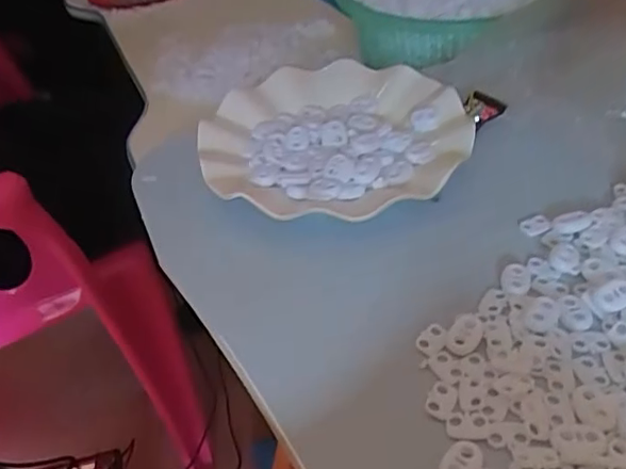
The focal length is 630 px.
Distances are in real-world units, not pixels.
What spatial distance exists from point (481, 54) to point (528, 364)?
0.275 m

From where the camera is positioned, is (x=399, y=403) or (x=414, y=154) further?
(x=414, y=154)

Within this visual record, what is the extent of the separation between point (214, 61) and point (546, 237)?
1.492 feet

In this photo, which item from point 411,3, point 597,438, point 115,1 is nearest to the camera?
point 597,438

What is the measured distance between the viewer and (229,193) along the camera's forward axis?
382 millimetres

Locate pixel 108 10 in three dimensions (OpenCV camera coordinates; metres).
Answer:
(-0.343, -0.375, 1.057)

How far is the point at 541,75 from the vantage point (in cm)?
44.7

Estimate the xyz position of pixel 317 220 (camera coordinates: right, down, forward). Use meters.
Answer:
(0.003, -0.009, 0.407)

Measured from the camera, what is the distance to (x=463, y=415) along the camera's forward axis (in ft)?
0.919

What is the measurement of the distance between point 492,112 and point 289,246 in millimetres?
172

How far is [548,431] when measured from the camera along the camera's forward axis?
0.888 feet

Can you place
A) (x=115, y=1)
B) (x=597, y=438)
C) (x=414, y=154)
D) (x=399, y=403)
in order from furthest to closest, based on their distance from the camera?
(x=115, y=1), (x=414, y=154), (x=399, y=403), (x=597, y=438)

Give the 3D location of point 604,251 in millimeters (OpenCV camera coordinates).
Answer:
(159, 9, 345)

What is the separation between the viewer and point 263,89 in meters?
0.493

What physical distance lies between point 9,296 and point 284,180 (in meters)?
0.547

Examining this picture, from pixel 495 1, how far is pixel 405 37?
102 millimetres

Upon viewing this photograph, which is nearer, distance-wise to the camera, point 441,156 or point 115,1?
point 441,156

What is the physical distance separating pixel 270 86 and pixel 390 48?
6.33 inches

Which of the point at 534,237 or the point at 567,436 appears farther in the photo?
the point at 534,237

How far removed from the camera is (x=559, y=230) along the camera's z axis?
36.2cm

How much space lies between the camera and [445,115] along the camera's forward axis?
0.440 metres

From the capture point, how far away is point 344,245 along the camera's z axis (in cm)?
44.0

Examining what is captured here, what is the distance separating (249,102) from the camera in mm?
480
